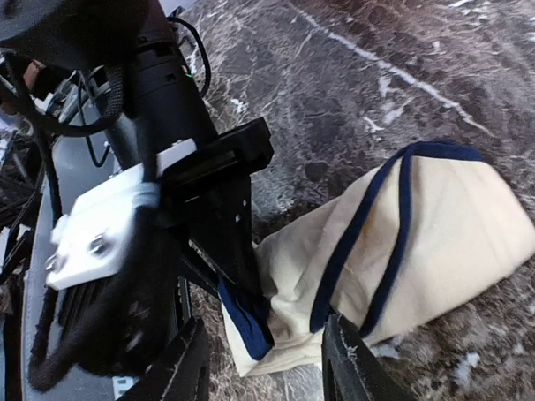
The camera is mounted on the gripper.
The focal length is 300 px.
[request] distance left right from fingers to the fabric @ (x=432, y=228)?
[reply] 87 millimetres to the right.
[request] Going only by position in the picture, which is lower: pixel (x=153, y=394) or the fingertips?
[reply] Pixel (x=153, y=394).
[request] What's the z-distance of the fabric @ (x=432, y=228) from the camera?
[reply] About 141 millimetres.
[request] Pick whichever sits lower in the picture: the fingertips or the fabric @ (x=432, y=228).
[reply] The fingertips.
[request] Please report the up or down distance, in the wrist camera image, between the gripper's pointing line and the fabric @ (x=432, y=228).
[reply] 8 millimetres up.
